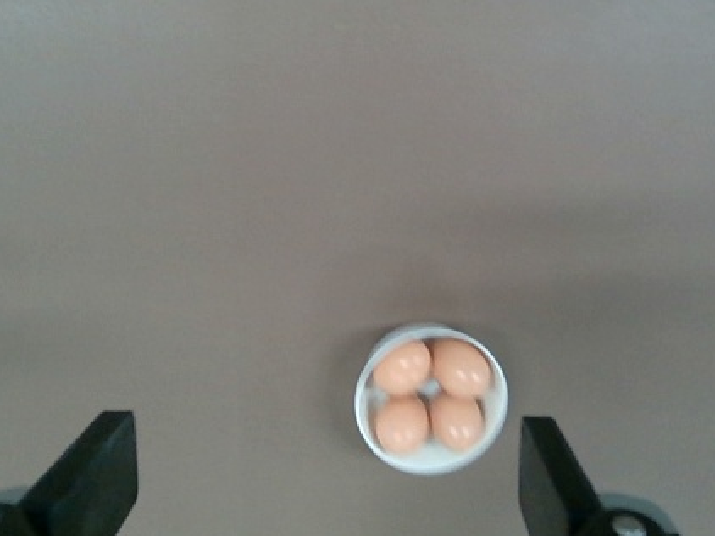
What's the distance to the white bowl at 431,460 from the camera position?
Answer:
~51.2 centimeters.
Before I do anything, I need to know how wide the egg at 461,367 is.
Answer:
~4.4 centimeters.
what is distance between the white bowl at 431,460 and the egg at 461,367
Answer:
~8.2 centimeters.
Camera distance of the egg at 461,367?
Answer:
~49.7 centimeters.
